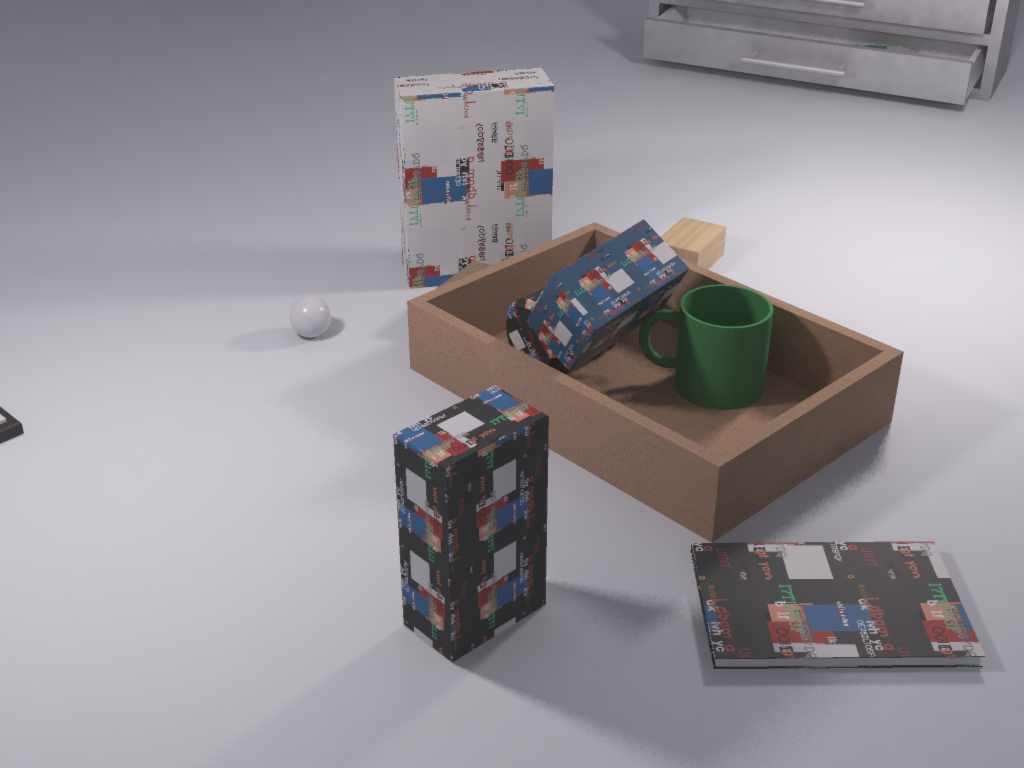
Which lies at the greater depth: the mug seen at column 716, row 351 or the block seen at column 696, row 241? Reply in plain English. The block is further.
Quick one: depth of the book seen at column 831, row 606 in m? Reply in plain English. 1.01 m, roughly.
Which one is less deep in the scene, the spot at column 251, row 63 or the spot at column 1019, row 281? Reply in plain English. The spot at column 1019, row 281 is closer to the camera.
